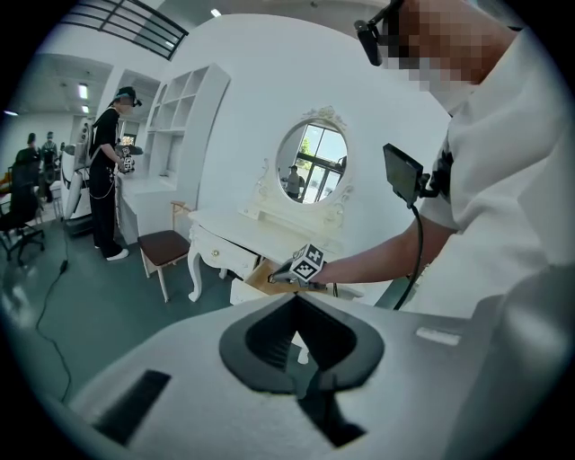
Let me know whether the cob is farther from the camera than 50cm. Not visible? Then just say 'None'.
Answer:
None
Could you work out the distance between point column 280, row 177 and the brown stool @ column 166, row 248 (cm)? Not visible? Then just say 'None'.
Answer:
Approx. 101.5cm.
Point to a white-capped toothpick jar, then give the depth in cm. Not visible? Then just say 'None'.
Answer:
None
